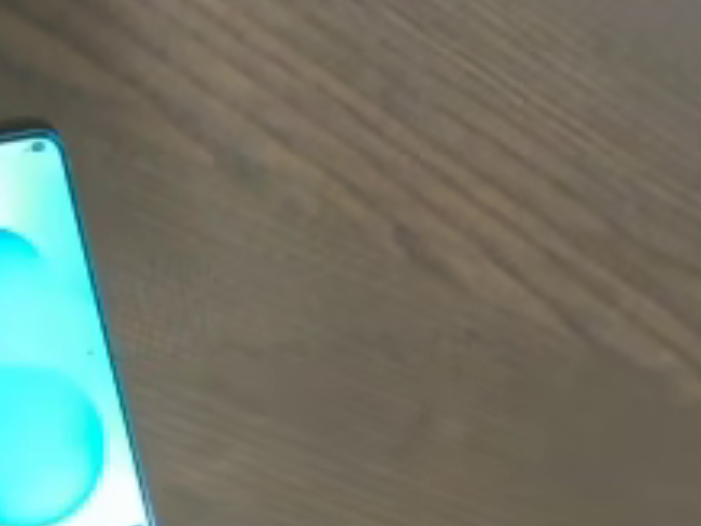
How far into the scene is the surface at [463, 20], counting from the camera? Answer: 44.8 cm
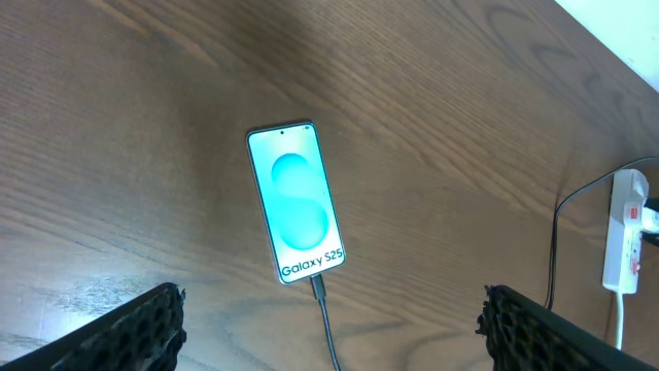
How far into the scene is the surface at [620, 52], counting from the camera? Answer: 60.1 cm
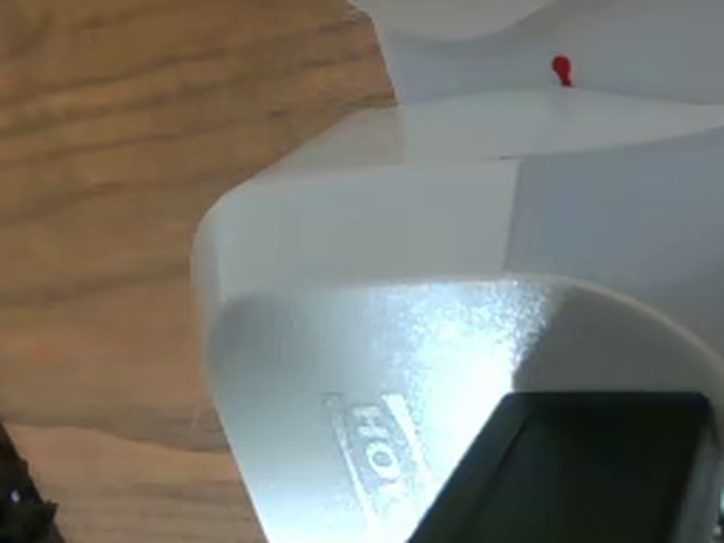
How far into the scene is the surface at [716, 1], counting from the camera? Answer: 8.2 cm
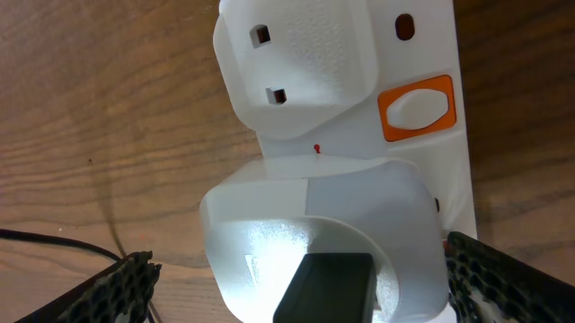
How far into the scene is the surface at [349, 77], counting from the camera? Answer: 8.2 cm
